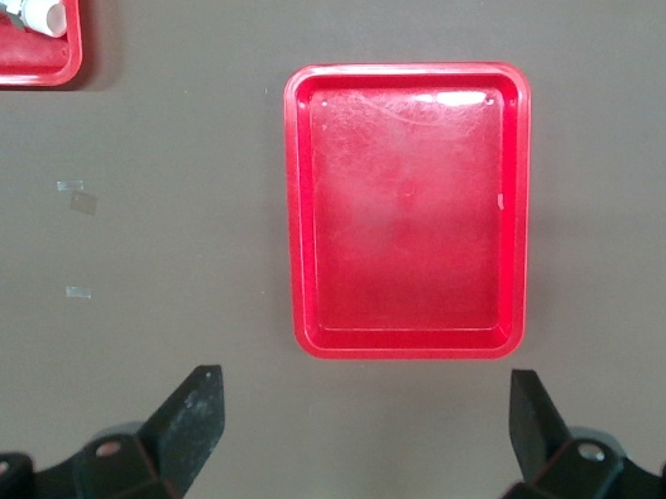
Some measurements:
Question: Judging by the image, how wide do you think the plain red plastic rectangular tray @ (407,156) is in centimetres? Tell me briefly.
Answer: Probably around 26.7 cm.

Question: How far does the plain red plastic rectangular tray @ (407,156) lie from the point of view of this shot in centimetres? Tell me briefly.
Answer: About 56.2 cm from the camera.

